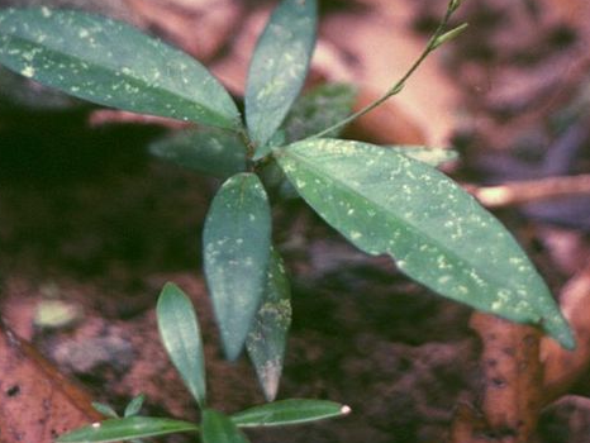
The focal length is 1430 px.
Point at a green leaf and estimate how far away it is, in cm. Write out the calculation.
Position in the image: (422, 228)
Opposite edges: (290, 144), (571, 332)
Span in the image = √((571 − 290)² + (332 − 144)²) = 338 px
True span ≈ 6.0 cm
Distance from the camera = focal length × true span ÷ span in the image = 1430 × 6.0 ÷ 338 = 25.4 cm
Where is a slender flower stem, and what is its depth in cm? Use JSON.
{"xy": [445, 19], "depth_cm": 26.1}
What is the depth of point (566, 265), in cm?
33.1
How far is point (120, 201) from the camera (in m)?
0.315
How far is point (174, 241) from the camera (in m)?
0.310
